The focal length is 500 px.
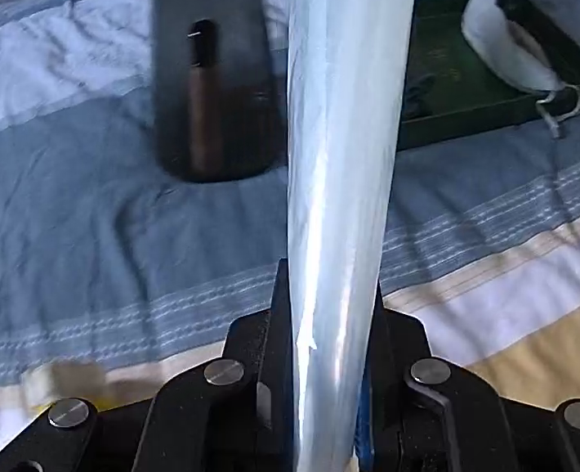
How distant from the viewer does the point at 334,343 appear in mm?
90

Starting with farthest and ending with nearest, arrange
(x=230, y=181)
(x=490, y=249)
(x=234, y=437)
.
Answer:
1. (x=230, y=181)
2. (x=490, y=249)
3. (x=234, y=437)

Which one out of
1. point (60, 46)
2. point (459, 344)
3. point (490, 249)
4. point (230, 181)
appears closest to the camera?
point (459, 344)

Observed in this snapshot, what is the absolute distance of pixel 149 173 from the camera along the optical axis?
45.8 cm

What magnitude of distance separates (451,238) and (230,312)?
0.18 m

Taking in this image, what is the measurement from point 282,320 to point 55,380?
0.25m

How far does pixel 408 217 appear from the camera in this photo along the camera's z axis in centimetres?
39.7

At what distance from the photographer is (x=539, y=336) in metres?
0.32

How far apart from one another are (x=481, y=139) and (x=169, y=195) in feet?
0.95

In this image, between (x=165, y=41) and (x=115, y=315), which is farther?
(x=115, y=315)

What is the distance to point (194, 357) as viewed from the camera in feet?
1.13

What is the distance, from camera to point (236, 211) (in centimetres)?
42.1

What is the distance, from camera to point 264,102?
1.302 feet

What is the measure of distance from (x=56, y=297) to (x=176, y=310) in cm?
10.8

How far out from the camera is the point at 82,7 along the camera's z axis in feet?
2.32

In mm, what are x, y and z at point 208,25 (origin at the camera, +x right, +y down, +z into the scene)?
(-54, -134, 303)

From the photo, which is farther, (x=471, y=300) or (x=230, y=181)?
(x=230, y=181)

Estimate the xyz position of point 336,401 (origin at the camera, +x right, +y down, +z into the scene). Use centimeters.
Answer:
(0.8, 3.0, 8.7)

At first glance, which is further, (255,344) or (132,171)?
(132,171)

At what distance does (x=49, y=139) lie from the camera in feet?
1.66

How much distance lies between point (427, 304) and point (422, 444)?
291 millimetres

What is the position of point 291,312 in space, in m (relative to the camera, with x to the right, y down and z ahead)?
(0.000, 0.015, 0.099)

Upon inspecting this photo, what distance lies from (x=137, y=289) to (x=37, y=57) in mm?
450
